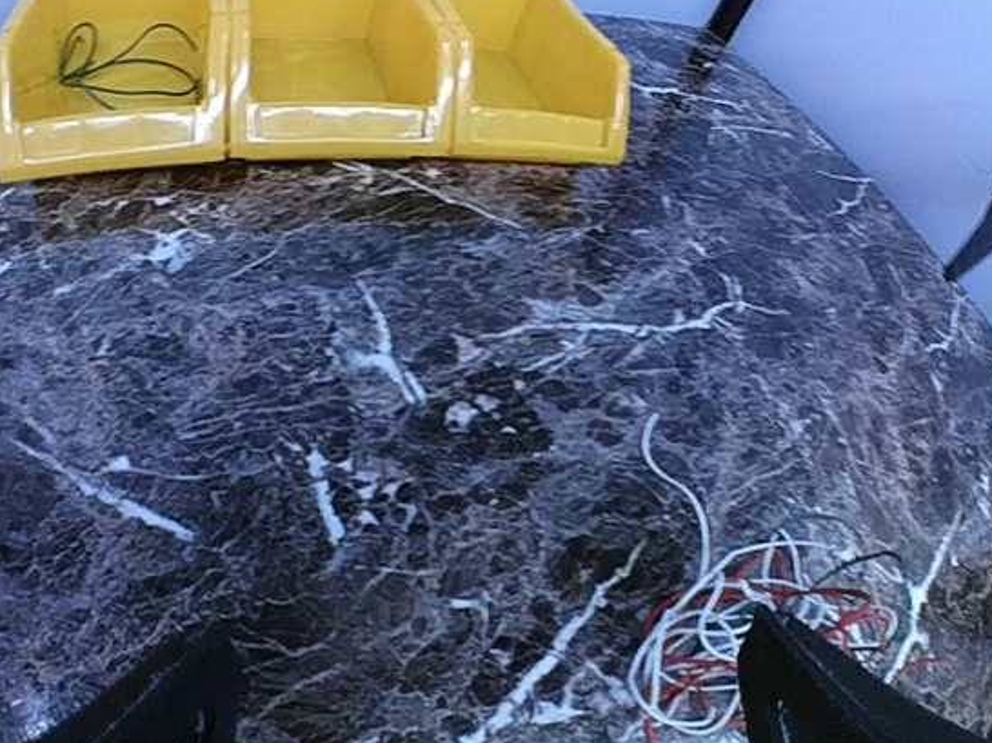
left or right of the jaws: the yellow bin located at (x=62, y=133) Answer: left
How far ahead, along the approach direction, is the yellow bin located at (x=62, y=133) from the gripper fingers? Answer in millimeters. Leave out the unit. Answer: 197
